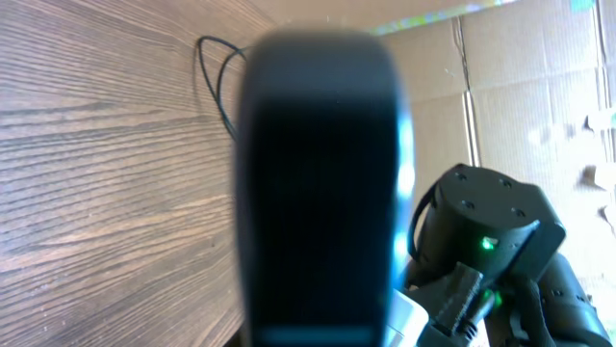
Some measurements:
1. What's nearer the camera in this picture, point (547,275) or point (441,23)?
point (547,275)
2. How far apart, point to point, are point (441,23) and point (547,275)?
about 84.7 cm
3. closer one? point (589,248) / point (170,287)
point (170,287)
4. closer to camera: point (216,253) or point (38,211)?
point (38,211)
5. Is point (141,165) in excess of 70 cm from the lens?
no
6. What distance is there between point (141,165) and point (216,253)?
about 16.4 cm
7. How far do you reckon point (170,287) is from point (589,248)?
about 109.0 cm
